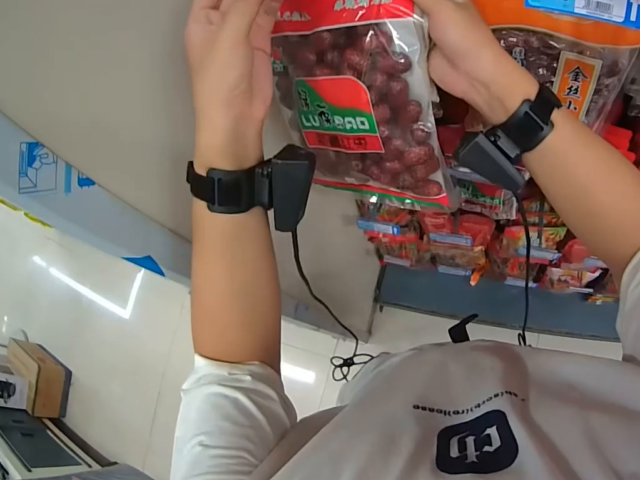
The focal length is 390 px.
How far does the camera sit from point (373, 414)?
30.4cm

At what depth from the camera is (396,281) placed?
144.1 cm

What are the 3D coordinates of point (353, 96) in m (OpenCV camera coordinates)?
(0.030, -0.132, 0.338)

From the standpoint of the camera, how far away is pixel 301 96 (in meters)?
0.380

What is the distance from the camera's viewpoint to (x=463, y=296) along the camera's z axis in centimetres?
138.0

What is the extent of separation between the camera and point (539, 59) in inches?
12.96

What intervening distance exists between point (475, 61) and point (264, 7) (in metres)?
0.182

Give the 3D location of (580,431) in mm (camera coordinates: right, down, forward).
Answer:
(163, 132, 186)

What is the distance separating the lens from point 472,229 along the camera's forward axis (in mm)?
900

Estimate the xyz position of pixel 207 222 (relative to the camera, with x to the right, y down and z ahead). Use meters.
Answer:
(-0.093, -0.013, 0.307)

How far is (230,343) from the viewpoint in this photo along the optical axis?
0.342 metres

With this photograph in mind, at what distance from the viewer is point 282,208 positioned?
0.322 metres

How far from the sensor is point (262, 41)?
0.286 m

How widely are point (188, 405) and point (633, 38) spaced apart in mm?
561
